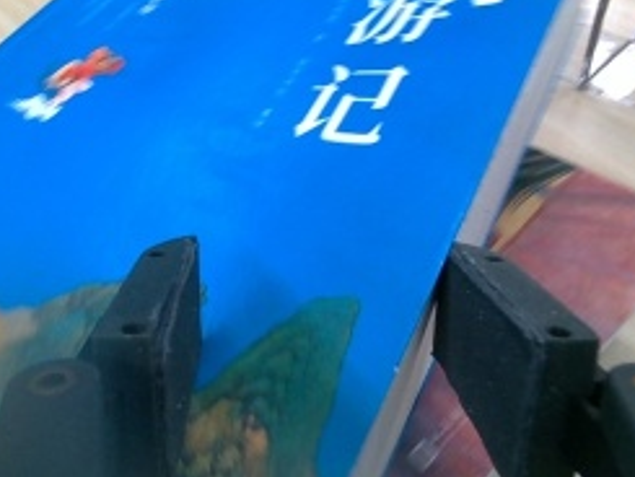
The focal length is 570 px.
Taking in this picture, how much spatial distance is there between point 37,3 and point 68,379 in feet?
1.42

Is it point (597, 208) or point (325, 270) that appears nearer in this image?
point (325, 270)

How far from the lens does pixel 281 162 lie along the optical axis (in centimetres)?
14.0

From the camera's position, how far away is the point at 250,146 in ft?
0.50

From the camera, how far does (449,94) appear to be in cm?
14.2

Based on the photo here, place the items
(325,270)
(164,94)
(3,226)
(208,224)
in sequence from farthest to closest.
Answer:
(164,94)
(3,226)
(208,224)
(325,270)

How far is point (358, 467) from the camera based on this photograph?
8.3cm

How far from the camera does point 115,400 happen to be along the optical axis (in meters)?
0.07

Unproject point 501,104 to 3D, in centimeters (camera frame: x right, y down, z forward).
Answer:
(4.1, -3.0, 13.2)

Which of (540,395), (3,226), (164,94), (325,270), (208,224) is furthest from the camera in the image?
(164,94)

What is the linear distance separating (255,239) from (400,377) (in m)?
0.04

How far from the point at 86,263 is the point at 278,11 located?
11.5 cm

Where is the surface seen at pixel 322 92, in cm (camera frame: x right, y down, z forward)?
(0.1, -4.2, 16.3)

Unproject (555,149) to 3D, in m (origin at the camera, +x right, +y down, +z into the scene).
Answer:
(0.102, -0.038, 0.253)

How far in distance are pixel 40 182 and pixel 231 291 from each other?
0.307ft

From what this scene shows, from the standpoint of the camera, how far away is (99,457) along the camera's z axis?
4.9 cm

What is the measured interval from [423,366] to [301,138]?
0.225ft

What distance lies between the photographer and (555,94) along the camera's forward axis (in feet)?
0.89

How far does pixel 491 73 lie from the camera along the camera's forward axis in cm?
14.4

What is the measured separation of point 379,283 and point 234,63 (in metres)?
0.11

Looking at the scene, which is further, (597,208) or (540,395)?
(597,208)

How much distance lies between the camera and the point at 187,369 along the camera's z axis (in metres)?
0.08
